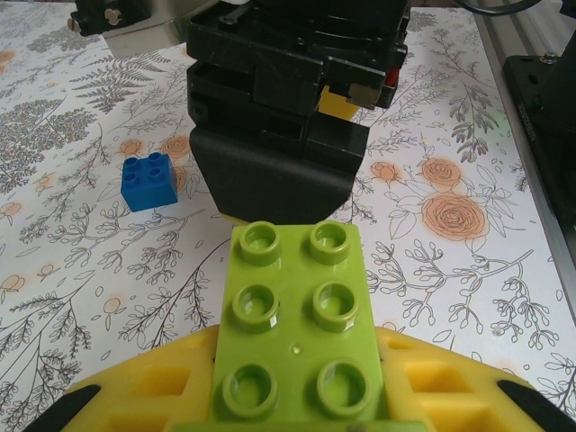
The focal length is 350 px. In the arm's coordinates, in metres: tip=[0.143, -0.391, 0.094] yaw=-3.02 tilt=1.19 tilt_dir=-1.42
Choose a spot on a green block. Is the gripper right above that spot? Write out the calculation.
Green block: pixel (299, 359)
Spot straight below the gripper: (297, 344)
Offset right in the picture ≈ 0.003 m
Offset up in the picture ≈ -0.012 m
Picture right, in the arm's axes = (cos(yaw), sin(yaw)) = (cos(-3.02), sin(-3.02)) = (-0.993, -0.121)
Picture up, in the arm's axes = (-sin(yaw), cos(yaw)) = (0.121, -0.993)
Move = offset right * picture right + offset up * picture up = 0.003 * (-0.993, -0.121) + (-0.012) * (0.121, -0.993) = (-0.004, 0.012) m
Goal = tip + move = (0.143, -0.391) + (-0.004, 0.012) = (0.139, -0.379) m
Distance to move = sqrt((-0.004)^2 + 0.012^2) = 0.013 m
Lined up (within 0.02 m)? 0.013 < 0.02, so yes
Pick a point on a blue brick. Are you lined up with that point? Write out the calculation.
Blue brick: pixel (148, 179)
Spot straight below the gripper: (297, 344)
Offset right in the picture ≈ -0.099 m
Offset up in the picture ≈ 0.135 m
Picture right, in the arm's axes = (cos(yaw), sin(yaw)) = (cos(-3.02), sin(-3.02)) = (-0.993, -0.121)
Picture up, in the arm's axes = (-sin(yaw), cos(yaw)) = (0.121, -0.993)
Move = offset right * picture right + offset up * picture up = -0.099 * (-0.993, -0.121) + 0.135 * (0.121, -0.993) = (0.115, -0.122) m
Goal = tip + move = (0.143, -0.391) + (0.115, -0.122) = (0.258, -0.513) m
Distance to move = sqrt(0.115^2 + (-0.122)^2) = 0.168 m
Lined up (within 0.02 m)? 0.168 >= 0.02, so no
